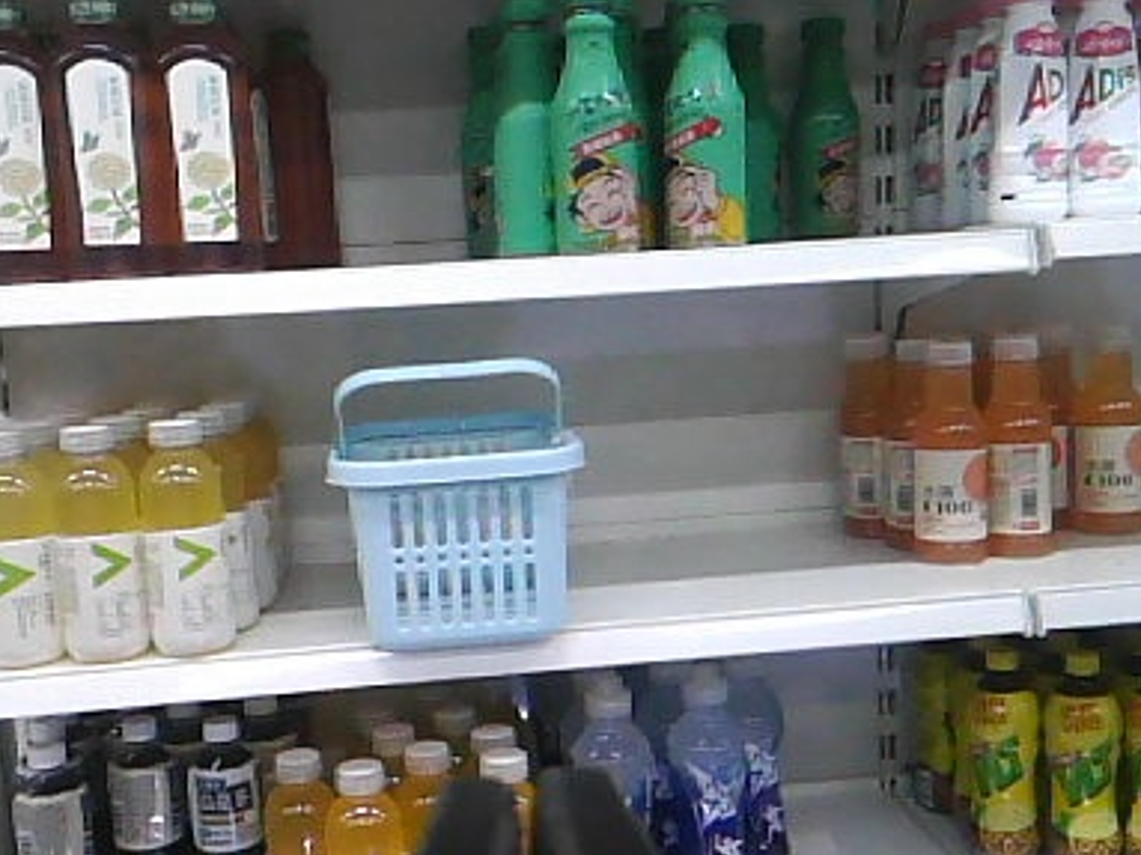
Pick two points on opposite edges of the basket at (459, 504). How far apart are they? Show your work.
True span ≈ 16.3 cm
Edge pixels: (350, 514), (566, 495)
Apparent span = √((566 - 350)² + (514 - 495)²) = 217 px
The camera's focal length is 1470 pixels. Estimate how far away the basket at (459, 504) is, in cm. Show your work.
Distance = focal length × true span / apparent span = 1470 × 16.3 / 217 = 110.4 cm
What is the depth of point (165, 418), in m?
1.278
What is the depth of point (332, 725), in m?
1.341
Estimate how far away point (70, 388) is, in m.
1.446
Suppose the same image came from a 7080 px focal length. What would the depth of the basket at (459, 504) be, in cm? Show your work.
Distance = focal length × true span / apparent span = 7080 × 16.3 / 217 = 531.8 cm
